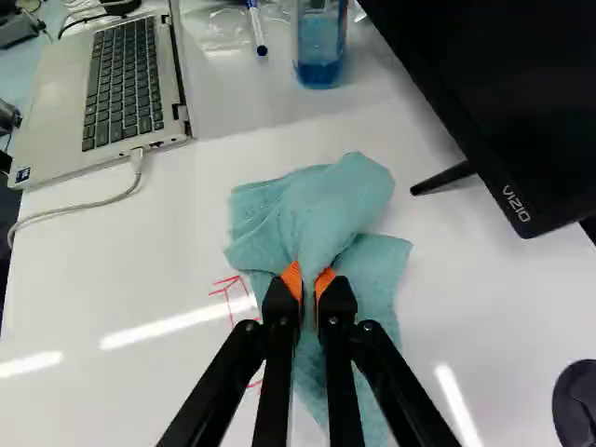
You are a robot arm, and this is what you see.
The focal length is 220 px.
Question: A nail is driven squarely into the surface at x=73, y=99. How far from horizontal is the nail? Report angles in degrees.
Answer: 89

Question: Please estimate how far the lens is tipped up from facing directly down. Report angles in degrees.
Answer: 24

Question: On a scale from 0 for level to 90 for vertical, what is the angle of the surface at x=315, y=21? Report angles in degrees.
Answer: 87

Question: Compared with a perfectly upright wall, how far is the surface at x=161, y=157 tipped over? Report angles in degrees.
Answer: 90

